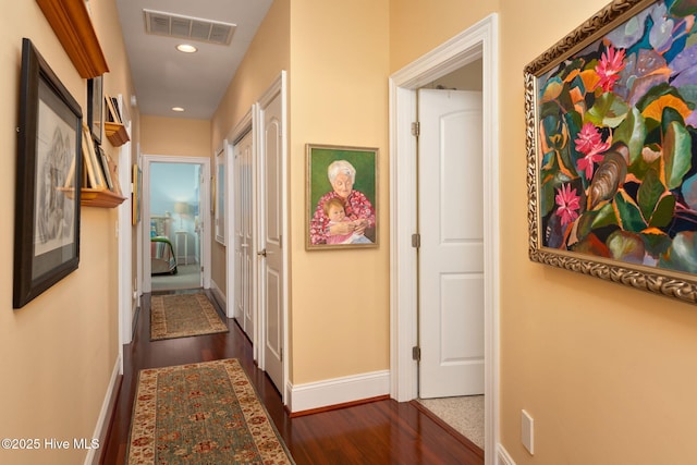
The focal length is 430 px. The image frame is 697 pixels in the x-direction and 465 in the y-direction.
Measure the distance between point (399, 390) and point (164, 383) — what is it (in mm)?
1654

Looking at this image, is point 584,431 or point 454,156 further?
point 454,156

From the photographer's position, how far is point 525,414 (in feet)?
5.48

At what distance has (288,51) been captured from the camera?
2615 mm

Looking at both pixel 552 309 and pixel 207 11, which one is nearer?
pixel 552 309

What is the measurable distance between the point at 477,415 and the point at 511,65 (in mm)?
1940

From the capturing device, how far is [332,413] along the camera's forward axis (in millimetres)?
2598

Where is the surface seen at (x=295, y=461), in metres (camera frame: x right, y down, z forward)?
(-0.26, 1.11, 2.08)

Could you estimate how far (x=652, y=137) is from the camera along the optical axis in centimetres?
104

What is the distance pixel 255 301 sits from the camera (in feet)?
11.6

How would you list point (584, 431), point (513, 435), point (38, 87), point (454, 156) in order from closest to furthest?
1. point (38, 87)
2. point (584, 431)
3. point (513, 435)
4. point (454, 156)

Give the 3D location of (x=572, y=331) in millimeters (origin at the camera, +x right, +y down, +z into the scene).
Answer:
(736, 326, 1411)

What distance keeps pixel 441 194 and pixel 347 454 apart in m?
1.59

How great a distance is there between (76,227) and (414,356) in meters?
2.03

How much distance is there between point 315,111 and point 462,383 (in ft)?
6.53

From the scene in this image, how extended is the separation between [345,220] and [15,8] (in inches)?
75.6

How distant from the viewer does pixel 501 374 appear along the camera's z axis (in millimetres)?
1849

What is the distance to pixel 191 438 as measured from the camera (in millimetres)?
2293

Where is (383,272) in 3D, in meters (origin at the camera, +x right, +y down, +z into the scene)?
(0.23, 0.26, 2.82)

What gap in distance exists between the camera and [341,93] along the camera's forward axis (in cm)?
268

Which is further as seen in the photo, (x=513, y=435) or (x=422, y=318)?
(x=422, y=318)

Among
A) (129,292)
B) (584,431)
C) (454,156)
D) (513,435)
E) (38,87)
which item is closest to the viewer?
(38,87)

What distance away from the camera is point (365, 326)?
2773 mm
